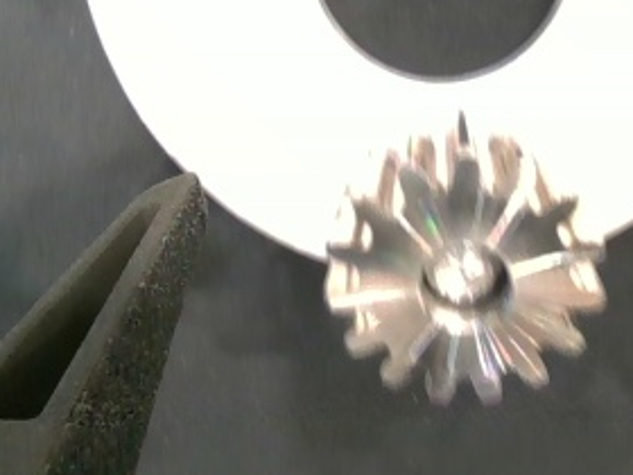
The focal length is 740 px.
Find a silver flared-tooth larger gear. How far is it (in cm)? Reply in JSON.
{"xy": [462, 270], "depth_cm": 11.5}
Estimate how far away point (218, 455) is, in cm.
20.2
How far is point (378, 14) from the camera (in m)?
0.15
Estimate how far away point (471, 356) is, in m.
0.12
